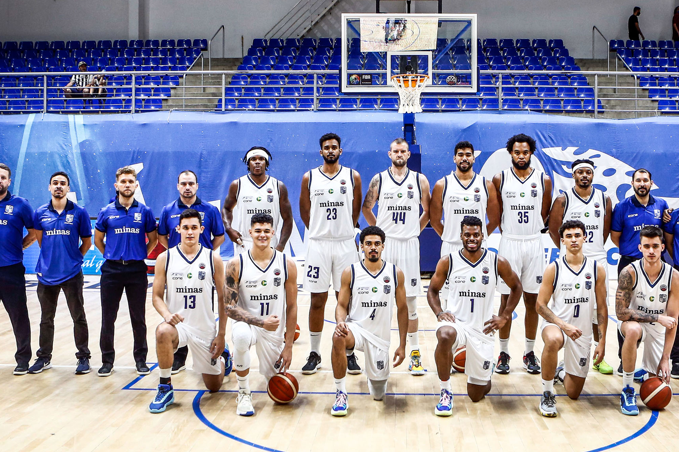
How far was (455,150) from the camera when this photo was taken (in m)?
6.93

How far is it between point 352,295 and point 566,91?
12.5 meters

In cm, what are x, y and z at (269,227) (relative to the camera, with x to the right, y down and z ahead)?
(-57, 1, 580)

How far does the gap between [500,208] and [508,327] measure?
137 cm

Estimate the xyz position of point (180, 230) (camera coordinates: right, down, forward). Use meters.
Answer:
(-1.34, 0.04, 5.96)

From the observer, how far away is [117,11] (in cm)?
2194

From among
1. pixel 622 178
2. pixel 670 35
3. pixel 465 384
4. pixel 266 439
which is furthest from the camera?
pixel 670 35

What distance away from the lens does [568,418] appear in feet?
18.3

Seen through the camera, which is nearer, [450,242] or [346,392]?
[346,392]

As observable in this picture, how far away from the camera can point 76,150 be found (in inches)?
570

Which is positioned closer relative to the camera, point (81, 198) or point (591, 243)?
point (591, 243)

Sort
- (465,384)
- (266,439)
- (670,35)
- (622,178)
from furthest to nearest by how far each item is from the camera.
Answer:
(670,35), (622,178), (465,384), (266,439)

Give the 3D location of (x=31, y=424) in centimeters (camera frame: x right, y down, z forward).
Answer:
(-239, 154, 556)

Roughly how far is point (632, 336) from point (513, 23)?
56.0ft

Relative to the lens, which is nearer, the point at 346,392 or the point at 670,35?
the point at 346,392

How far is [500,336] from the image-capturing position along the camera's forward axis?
6876 mm

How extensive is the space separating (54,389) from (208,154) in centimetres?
810

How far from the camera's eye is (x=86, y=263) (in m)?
13.3

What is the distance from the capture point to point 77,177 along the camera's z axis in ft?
47.5

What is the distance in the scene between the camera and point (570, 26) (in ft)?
68.4

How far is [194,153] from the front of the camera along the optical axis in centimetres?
1404

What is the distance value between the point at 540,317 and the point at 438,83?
8.37m

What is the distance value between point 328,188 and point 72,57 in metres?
15.9
